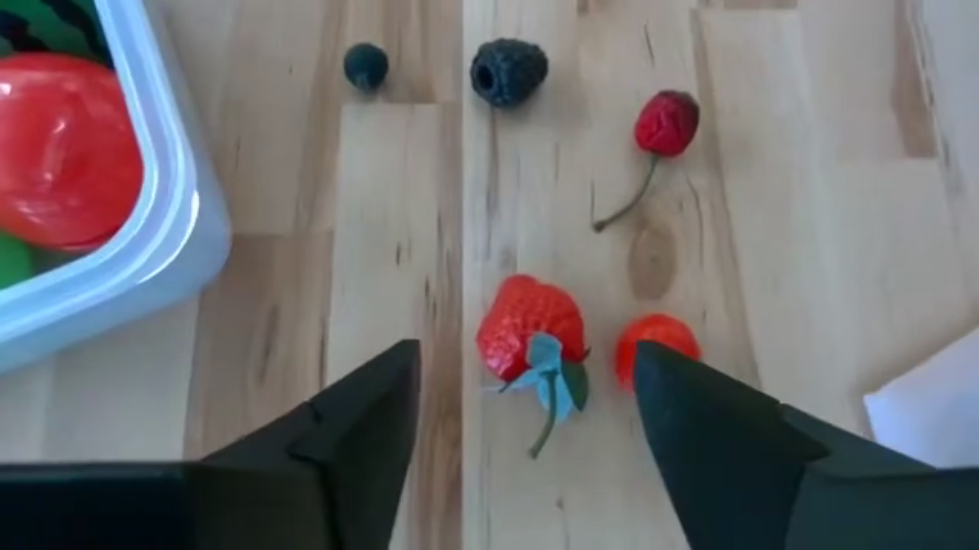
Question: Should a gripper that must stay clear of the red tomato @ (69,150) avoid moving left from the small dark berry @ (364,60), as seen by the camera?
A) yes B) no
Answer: A) yes

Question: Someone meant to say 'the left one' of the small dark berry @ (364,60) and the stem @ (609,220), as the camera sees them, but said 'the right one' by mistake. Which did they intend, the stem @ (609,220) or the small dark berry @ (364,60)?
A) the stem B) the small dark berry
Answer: B) the small dark berry

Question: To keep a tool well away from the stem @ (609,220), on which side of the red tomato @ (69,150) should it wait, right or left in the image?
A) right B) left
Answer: B) left

